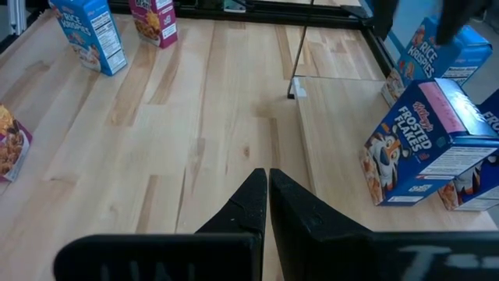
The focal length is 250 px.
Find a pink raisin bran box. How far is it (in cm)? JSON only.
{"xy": [153, 12], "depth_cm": 44.6}
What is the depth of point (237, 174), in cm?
34.1
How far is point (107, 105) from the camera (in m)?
0.40
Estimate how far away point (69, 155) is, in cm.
33.8
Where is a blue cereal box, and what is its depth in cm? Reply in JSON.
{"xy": [433, 136], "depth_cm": 20.0}
